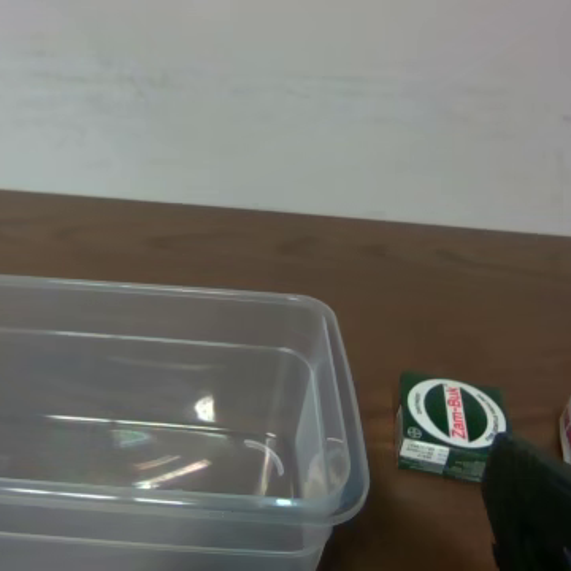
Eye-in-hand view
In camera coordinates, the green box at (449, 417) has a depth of 30.0 centimetres.
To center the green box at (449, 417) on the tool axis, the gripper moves 12.8 centimetres right and 12.5 centimetres down.
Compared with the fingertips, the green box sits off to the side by 12.8 centimetres right.
